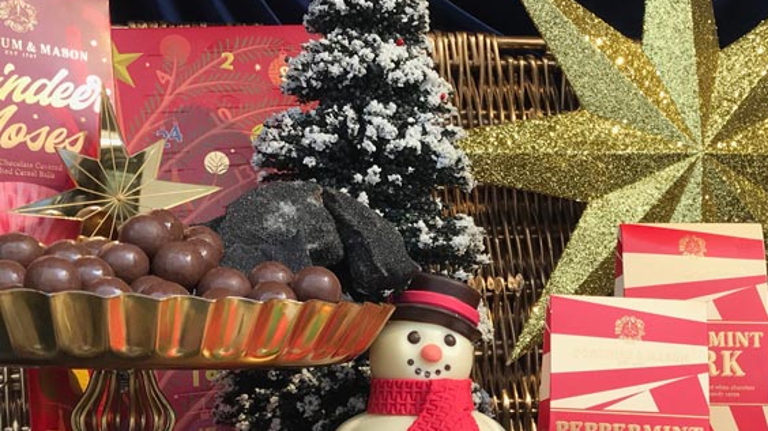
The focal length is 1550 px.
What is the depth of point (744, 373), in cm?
93.6
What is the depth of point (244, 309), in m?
0.706
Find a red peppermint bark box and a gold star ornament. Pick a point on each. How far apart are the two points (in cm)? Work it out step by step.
Red peppermint bark box: pixel (617, 418), depth ≈ 85.7 cm
Gold star ornament: pixel (113, 182), depth ≈ 88.5 cm
Gap across the image ≈ 31.6 cm
Depth gap = 88.5 − 85.7 = 2.8 cm
Total distance = √(gap across the image² + depth gap²) = √(31.6² + 2.8²) = 31.7 cm
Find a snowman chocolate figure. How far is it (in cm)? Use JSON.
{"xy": [432, 409], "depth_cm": 85.3}
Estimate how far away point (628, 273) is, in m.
0.942
